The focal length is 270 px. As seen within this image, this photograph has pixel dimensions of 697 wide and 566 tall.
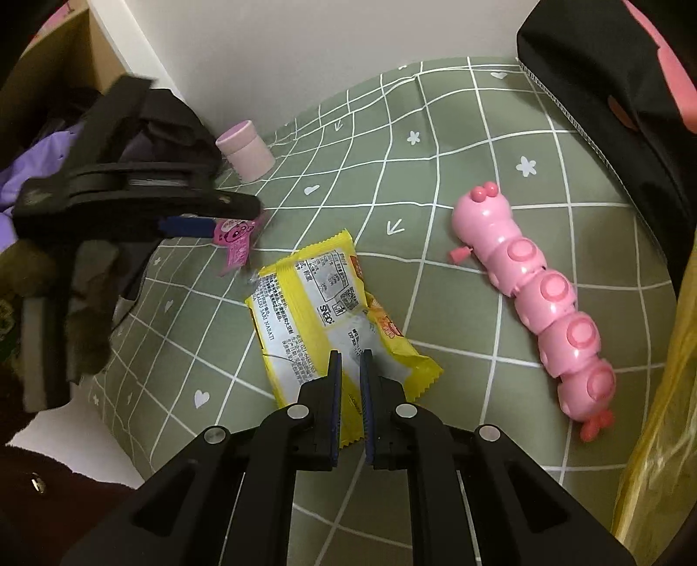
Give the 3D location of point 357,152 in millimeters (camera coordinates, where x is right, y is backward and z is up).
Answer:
(9, -243, 139)

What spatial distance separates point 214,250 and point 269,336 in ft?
0.47

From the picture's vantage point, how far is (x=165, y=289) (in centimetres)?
24.7

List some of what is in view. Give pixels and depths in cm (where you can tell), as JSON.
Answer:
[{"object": "black-and-pink bag", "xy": [610, 87]}, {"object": "green checked cloth", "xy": [458, 131], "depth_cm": 17.0}, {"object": "yellow plastic bag", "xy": [662, 392]}, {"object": "pink wrapper", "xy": [235, 237], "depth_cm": 21.0}, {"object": "yellow snack wrapper", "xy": [323, 305], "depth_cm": 15.4}, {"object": "pink caterpillar toy", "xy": [536, 288], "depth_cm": 10.9}]

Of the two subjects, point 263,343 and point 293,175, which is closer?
point 263,343

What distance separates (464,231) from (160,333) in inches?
10.58

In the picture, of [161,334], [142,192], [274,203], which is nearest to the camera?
[142,192]

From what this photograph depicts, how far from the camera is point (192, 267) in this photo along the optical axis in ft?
0.81

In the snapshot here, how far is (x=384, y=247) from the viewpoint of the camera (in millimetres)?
175

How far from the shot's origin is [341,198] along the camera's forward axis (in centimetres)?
21.9

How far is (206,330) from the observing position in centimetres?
19.2

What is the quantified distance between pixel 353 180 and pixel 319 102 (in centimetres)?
16.9

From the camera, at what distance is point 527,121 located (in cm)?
12.7

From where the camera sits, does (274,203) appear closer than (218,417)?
No

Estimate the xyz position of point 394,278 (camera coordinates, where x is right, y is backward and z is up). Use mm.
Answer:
(28, -161, 8)

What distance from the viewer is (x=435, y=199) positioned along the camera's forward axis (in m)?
0.18

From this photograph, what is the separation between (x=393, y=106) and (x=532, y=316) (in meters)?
0.23

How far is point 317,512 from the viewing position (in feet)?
0.34
